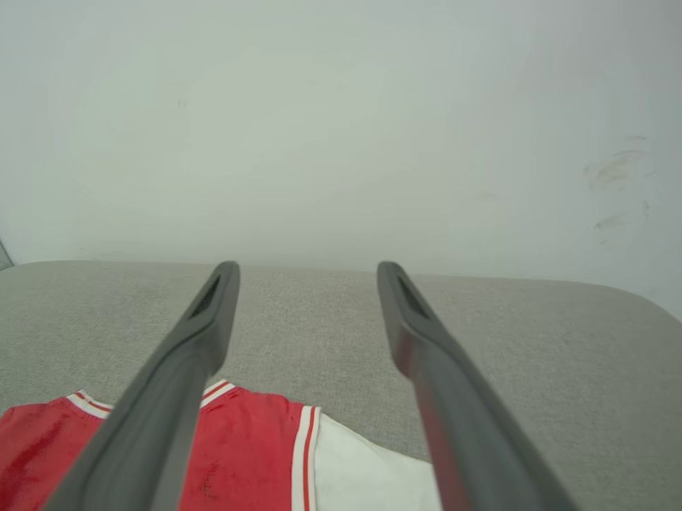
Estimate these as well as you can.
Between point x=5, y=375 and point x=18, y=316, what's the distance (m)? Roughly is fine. 0.13 m
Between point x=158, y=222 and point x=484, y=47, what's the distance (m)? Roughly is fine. 0.70 m
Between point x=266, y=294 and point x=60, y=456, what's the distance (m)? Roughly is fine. 0.28 m
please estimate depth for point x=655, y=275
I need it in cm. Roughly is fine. 66 cm
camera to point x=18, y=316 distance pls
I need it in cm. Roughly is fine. 43 cm
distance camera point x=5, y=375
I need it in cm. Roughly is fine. 33 cm
